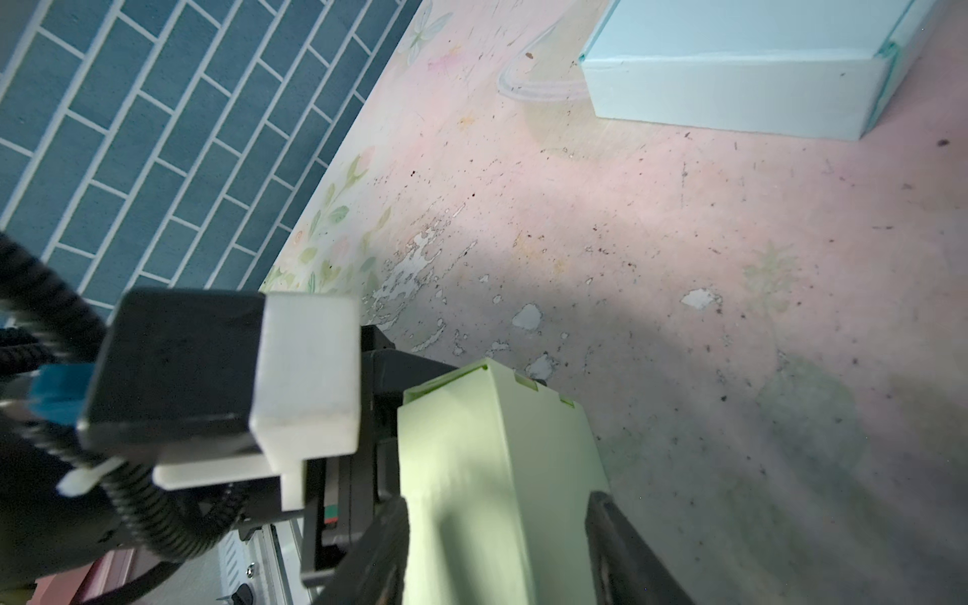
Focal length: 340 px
**How far forward along the tool axis does the light blue box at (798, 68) sit relative to the gripper's fingertips?
A) 11.6 cm
B) 5.6 cm
C) 2.8 cm**
A

**With depth held fixed, what translation aligns the gripper with the light blue box?
A) 13.5 cm left and 11.1 cm up
B) 13.5 cm right and 11.1 cm up
C) 13.5 cm right and 11.1 cm down
D) 13.5 cm left and 11.1 cm down**
B

